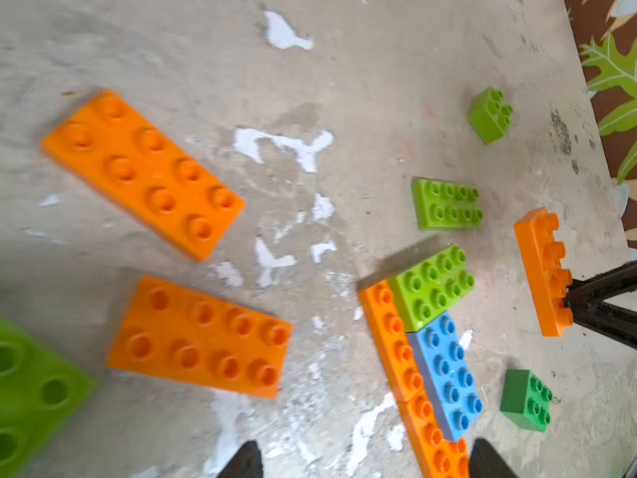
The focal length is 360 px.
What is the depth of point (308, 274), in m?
0.186
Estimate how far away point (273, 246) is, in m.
0.176
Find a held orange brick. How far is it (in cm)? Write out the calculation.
Position in the image: (545, 270)
Endpoints: (533, 210), (562, 334)
Apparent span = √((562 - 533)² + (334 - 210)²) = 127 px
Real span ≈ 6.7 cm
Distance = focal length · real span / apparent span = 360 · 6.7 / 127 = 19.0 cm
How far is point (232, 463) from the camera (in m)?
0.083
